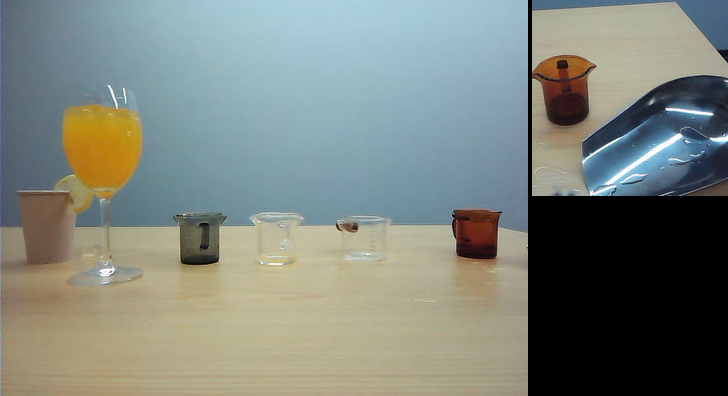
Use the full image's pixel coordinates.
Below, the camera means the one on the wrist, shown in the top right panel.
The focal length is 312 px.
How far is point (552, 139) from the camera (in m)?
0.33
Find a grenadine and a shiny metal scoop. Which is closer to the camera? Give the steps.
Grenadine: at (568, 113), depth ≈ 34.1 cm
Shiny metal scoop: at (680, 144), depth ≈ 30.1 cm
Comparison: 30.1 < 34.1
Closer to the camera: shiny metal scoop
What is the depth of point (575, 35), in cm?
56.5
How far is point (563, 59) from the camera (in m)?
0.36
